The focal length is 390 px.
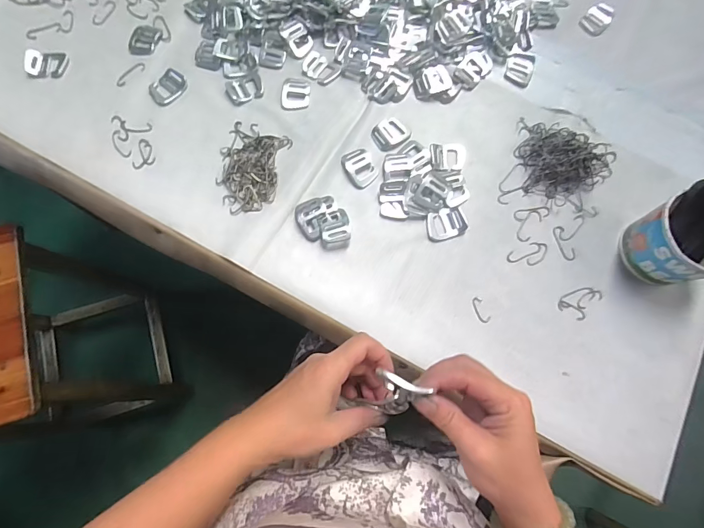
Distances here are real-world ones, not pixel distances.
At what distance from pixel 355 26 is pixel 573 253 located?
39.8cm

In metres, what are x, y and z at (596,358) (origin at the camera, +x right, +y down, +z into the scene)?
(0.262, 0.101, 0.412)

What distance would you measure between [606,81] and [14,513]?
1.574 metres

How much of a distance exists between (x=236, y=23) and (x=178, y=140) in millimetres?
178

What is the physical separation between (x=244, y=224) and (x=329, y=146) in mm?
138

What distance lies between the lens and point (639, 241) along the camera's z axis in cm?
41.3

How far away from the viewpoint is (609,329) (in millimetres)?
420

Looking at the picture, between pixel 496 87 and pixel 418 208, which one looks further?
pixel 496 87

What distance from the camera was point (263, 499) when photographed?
1.015ft

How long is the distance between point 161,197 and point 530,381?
0.456m

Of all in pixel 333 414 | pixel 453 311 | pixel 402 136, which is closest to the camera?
pixel 333 414

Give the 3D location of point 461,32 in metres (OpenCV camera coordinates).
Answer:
(0.145, -0.305, 0.510)

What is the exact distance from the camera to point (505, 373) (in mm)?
409

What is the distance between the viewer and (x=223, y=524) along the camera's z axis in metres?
0.309

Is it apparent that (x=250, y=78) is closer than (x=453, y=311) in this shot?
No

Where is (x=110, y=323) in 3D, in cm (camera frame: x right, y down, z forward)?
(-69.5, 17.0, 111.0)

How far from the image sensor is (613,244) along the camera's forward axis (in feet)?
1.472

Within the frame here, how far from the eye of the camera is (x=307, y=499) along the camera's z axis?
0.871 feet

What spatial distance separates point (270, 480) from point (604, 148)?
0.521 metres

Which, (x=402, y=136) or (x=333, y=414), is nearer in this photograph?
(x=333, y=414)

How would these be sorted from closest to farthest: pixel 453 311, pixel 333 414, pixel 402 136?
pixel 333 414 < pixel 453 311 < pixel 402 136

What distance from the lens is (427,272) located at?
1.414 feet

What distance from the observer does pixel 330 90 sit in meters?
0.489
